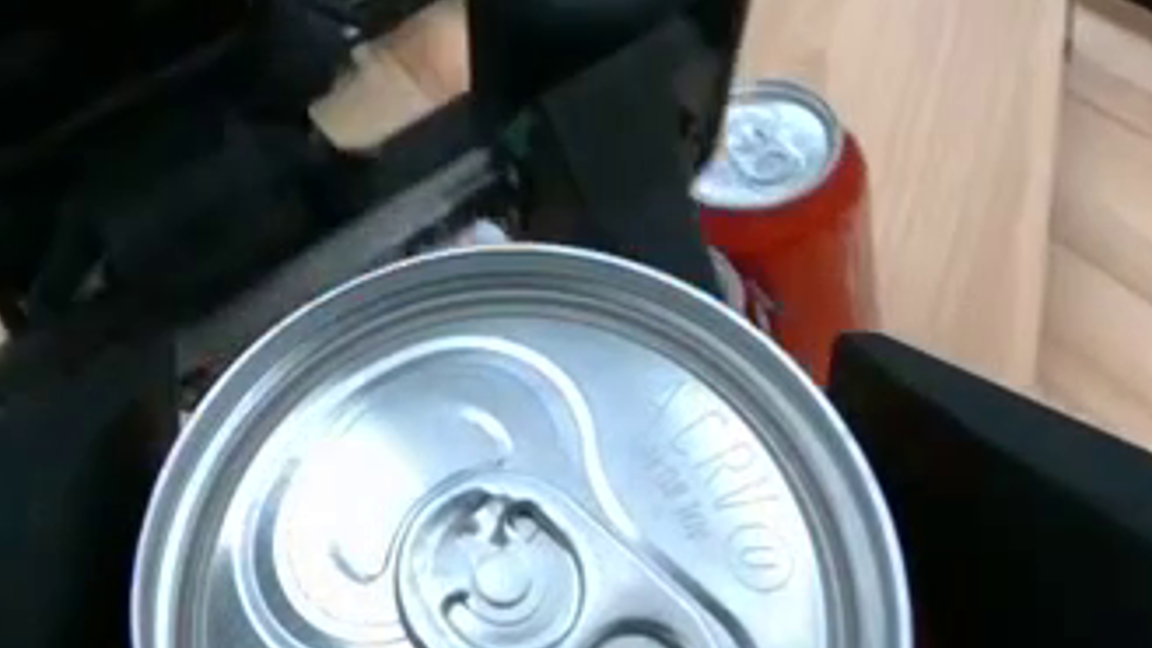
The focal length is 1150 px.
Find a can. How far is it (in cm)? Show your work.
Position in the image: (516, 583)
Edge pixels: (145, 525), (891, 525)
Apparent size = 891 - 145 = 746 px
Physical size ~ 5.5 cm
Depth = focal length * physical size / apparent size = 1150 * 5.5 / 746 = 8.5 cm
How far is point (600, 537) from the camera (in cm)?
8.3
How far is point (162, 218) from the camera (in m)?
0.158
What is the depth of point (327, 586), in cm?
8.4
